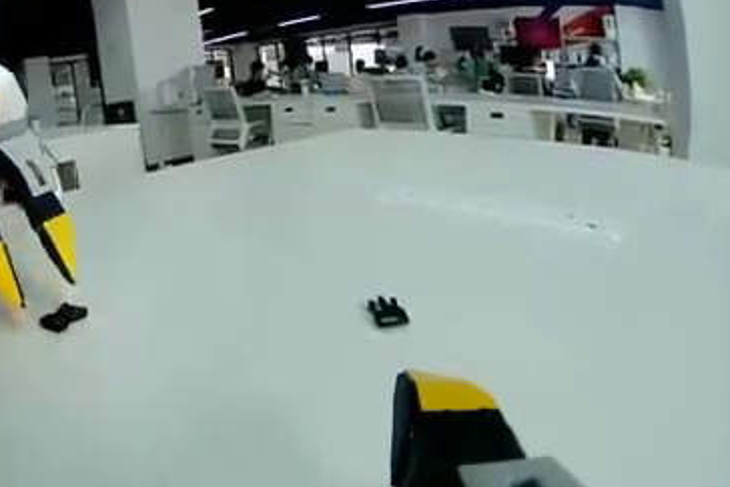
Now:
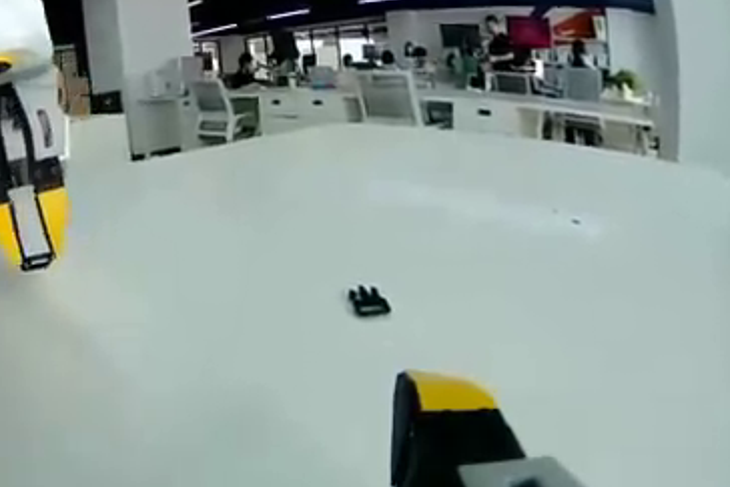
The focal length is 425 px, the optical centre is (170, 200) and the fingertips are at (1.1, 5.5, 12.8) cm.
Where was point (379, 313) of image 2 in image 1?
[397, 324]
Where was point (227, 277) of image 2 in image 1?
[242, 290]
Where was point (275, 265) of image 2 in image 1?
[291, 277]
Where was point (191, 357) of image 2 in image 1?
[205, 372]
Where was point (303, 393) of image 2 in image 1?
[319, 407]
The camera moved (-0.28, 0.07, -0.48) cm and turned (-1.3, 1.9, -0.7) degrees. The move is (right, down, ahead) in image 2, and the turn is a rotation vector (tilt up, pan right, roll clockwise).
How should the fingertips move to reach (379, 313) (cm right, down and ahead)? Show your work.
In image 1: (397, 324)
Lens distortion: too large to triangulate
Estimated depth ≈ 21.5 cm
Right of the camera ≈ 11.9 cm
Down from the camera ≈ 6.4 cm
From the fingertips = (right, down, depth) - fingertips = (11.9, 6.4, 21.5) - (1.1, 5.5, 12.8) = (10.8, 0.9, 8.7) cm
Between the fingers? no
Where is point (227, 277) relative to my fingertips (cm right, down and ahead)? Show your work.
In image 1: (242, 290)
Lens distortion: small
Corrected for the turn = (242, 290) rotated by (1.3, -1.9, 0.7) degrees = (226, 280)
Disparity in y = 280 - 277 = 3 px, too small to triangulate
Estimated depth ≈ 29.1 cm
Right of the camera ≈ 4.0 cm
Down from the camera ≈ 5.4 cm
From the fingertips = (right, down, depth) - fingertips = (4.0, 5.4, 29.1) - (1.1, 5.5, 12.8) = (2.9, -0.1, 16.3) cm
Between the fingers? no
